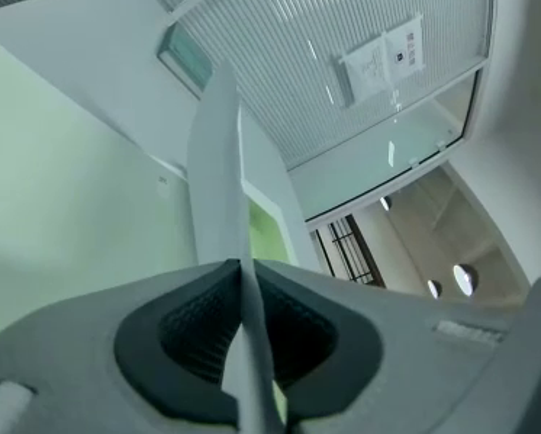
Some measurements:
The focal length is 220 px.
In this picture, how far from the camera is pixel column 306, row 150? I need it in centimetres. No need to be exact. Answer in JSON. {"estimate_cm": 130}
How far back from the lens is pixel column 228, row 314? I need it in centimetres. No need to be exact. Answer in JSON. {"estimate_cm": 11}
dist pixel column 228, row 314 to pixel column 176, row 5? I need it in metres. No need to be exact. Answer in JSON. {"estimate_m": 0.87}
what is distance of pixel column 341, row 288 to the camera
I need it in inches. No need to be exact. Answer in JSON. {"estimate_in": 3}
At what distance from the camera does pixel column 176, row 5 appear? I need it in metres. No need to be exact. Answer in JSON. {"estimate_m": 0.46}
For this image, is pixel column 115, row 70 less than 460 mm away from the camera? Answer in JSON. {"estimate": true}
